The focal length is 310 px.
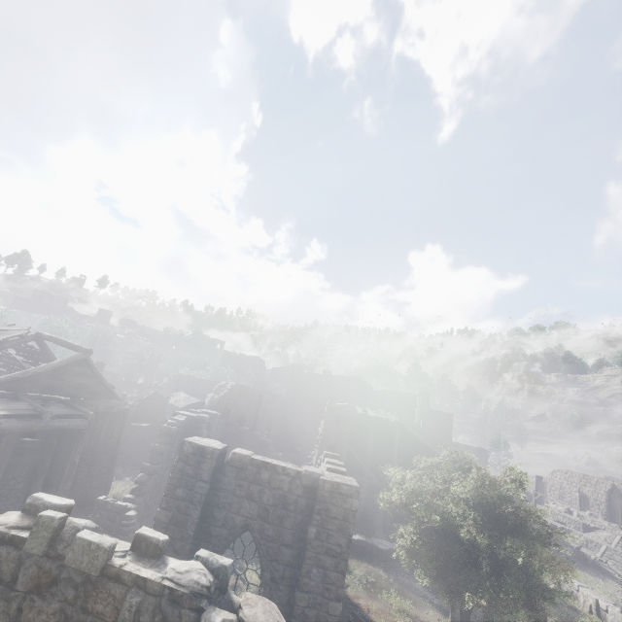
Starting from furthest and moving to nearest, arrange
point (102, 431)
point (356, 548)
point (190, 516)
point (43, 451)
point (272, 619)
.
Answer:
point (356, 548) → point (102, 431) → point (43, 451) → point (190, 516) → point (272, 619)

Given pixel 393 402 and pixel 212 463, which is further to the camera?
pixel 393 402

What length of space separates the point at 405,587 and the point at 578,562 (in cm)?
2171

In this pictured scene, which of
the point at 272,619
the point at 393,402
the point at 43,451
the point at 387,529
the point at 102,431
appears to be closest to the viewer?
the point at 272,619

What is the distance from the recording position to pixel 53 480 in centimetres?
1688

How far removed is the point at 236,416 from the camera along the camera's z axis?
3169 cm

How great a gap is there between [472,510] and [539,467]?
75572mm

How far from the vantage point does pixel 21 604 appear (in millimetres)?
3982

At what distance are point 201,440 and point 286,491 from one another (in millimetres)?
3384

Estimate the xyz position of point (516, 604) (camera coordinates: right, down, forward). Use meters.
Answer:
(6.85, 9.80, 10.37)

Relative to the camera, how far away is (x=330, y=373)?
45750 mm

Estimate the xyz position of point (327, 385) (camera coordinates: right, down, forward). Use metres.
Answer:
(2.34, 10.83, 45.31)

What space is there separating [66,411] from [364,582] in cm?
1900

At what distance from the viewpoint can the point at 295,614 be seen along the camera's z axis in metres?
8.83

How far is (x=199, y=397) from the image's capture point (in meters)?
49.8

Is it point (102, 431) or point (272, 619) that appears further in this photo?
point (102, 431)

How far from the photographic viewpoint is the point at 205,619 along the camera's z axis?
146 inches

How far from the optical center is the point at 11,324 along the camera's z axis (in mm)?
19953

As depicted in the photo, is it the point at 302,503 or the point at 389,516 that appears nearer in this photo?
the point at 302,503

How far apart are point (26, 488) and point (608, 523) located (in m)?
53.3

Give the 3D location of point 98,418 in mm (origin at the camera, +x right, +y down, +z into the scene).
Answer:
(-13133, 6642, 19234)

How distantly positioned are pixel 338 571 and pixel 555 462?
3412 inches

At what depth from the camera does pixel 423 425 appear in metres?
40.9
